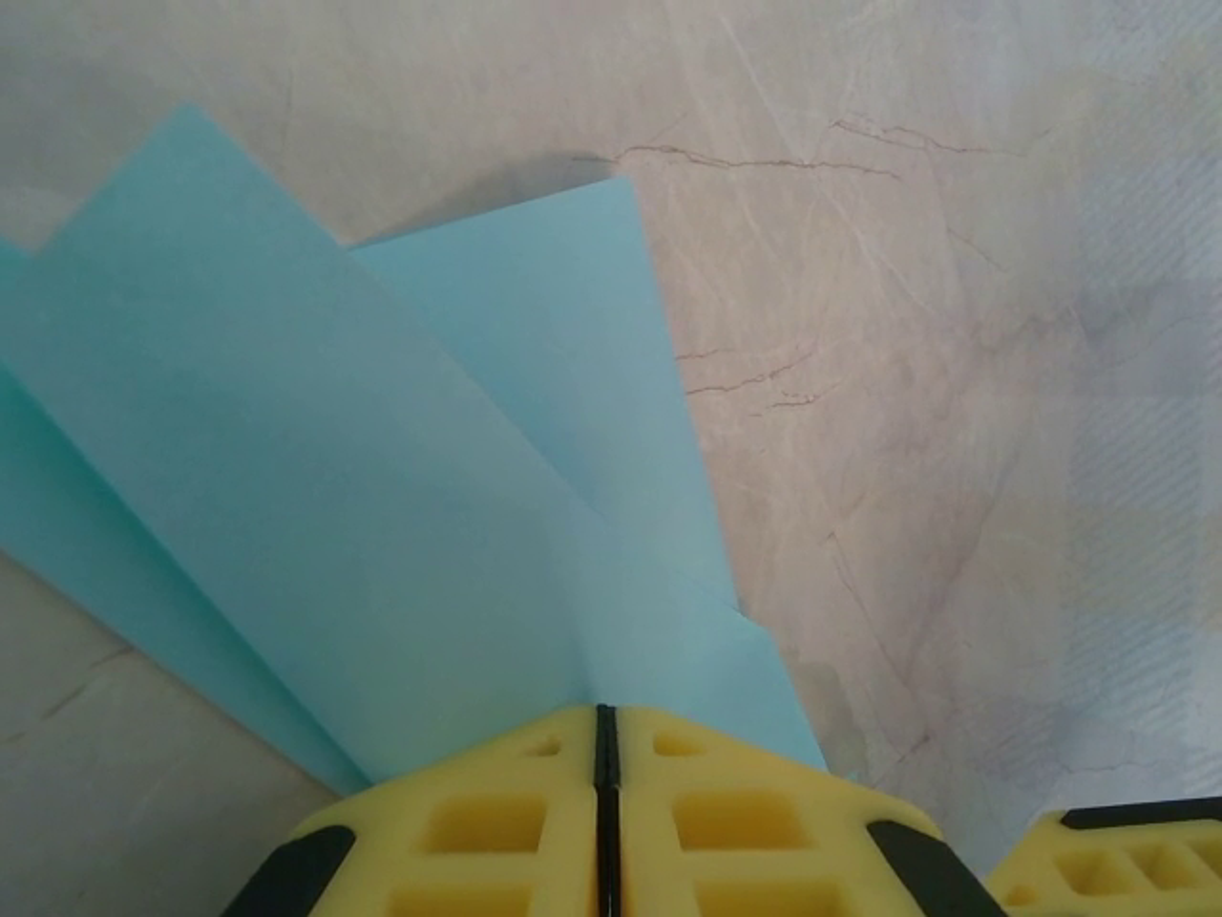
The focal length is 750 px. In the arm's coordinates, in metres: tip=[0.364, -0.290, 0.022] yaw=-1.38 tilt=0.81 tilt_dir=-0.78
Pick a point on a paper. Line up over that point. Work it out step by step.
Paper: at (363, 514)
Going straight down, the gripper lands at: (589, 737)
Gap right in the picture ≈ -0.030 m
Gap up in the picture ≈ 0.031 m
Picture right, in the arm's axes = (cos(yaw), sin(yaw)) = (cos(-1.38), sin(-1.38)) = (0.190, -0.982)
Picture up, in the arm's axes = (-sin(yaw), cos(yaw)) = (0.982, 0.190)
Move = gap right × picture right + gap up × picture up = -0.030 × (0.190, -0.982) + 0.031 × (0.982, 0.190) = (0.025, 0.035) m
New position = tip + move = (0.364, -0.290) + (0.025, 0.035) = (0.389, -0.255) m
Distance to move = √(0.025² + 0.035²) = 0.043 m
Lined up before moving (within 0.02 m)? 0.043 ≥ 0.02, so no
